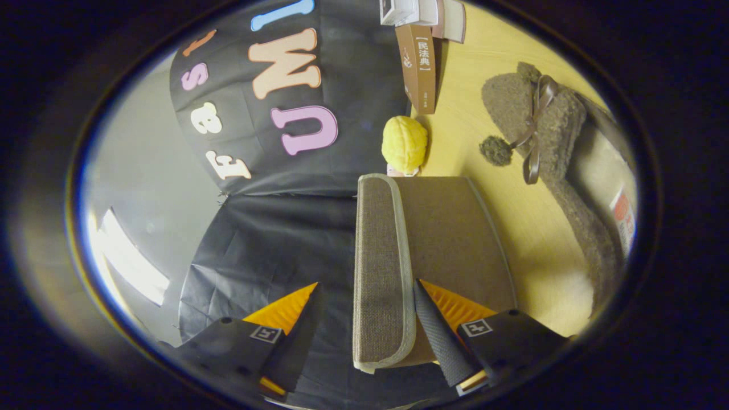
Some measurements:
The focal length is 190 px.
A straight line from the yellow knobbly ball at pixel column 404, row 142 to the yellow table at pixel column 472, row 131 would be 19.7 centimetres long.
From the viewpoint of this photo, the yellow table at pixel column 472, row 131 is 23.3 centimetres away.
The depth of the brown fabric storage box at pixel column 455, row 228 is 19.3 centimetres.
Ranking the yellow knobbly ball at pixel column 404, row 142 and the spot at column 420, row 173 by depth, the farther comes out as the spot at column 420, row 173.
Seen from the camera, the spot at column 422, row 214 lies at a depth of 20.3 centimetres.
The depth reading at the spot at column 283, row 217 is 100.0 centimetres.
